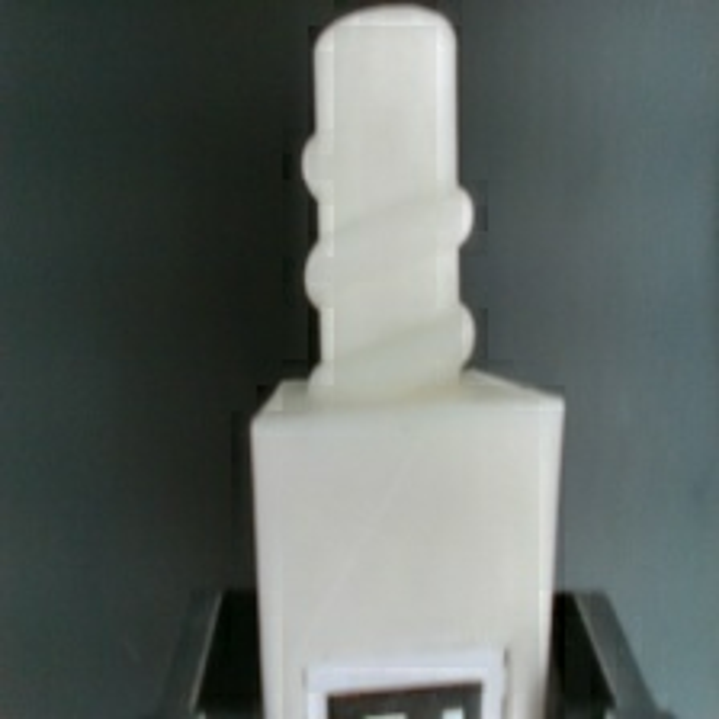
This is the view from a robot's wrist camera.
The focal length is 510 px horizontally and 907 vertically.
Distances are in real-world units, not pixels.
From point (694, 566) to point (123, 460) it is 5.8 inches.
From point (52, 361) to point (592, 162) it is 5.0 inches.
From point (91, 582) to point (694, 203) it is 6.1 inches.
The camera depth at point (592, 162) is 4.6 inches.
Point (694, 203) lies at roughly 4.8 inches from the camera.
